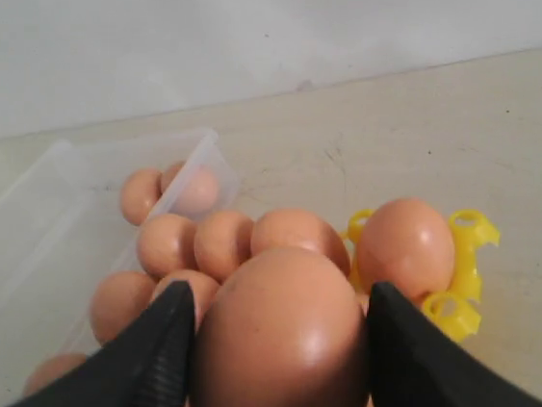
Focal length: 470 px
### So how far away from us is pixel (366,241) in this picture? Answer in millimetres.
211 millimetres

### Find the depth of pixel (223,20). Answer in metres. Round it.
0.46 metres

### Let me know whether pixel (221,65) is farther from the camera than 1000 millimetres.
No

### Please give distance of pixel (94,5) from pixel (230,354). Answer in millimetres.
526 millimetres

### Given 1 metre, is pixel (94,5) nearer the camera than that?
Yes

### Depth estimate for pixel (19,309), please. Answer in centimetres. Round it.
44 centimetres

